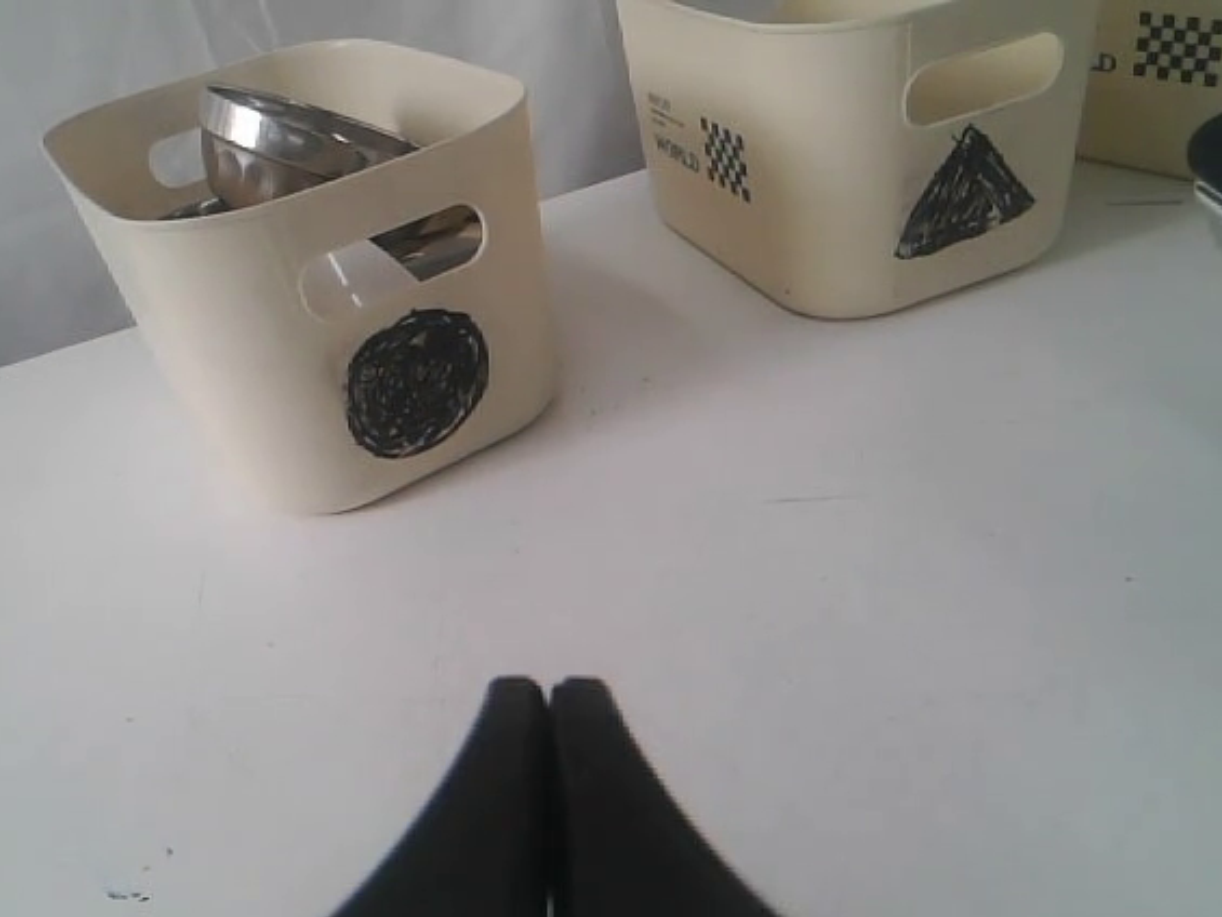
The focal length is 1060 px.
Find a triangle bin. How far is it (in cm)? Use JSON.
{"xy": [861, 130], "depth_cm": 45.7}
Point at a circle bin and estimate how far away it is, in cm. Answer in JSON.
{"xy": [325, 269], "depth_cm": 42.6}
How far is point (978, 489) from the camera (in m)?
0.40
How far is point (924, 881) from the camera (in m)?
0.28
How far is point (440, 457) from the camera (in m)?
0.47
